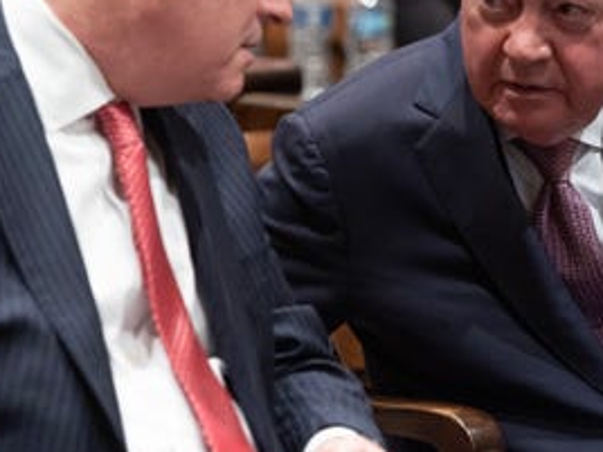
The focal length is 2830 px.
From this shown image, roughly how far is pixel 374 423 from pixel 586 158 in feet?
1.53

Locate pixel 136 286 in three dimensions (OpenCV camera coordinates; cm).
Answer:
(-15, 5, 256)

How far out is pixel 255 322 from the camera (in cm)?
271

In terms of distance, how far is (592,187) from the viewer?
3088 millimetres

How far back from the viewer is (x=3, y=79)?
8.29ft

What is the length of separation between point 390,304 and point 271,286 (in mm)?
341

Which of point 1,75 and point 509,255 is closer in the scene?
point 1,75

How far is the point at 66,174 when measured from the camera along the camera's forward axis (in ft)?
8.38

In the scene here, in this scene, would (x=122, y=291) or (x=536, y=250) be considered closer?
(x=122, y=291)

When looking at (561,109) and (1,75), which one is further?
(561,109)

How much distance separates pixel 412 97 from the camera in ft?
10.1

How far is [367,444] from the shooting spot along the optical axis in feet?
8.56

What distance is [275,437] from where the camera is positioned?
105 inches

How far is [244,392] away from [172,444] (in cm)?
13

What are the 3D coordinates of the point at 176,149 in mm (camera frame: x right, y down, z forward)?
(-118, -72, 2681)

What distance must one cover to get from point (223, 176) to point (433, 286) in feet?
1.36

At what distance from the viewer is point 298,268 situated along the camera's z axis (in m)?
3.10

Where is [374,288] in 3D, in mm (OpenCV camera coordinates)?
(80, 69, 3091)

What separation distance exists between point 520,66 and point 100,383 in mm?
722

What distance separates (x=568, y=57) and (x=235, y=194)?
45 centimetres

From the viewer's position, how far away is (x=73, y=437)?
2.46 meters
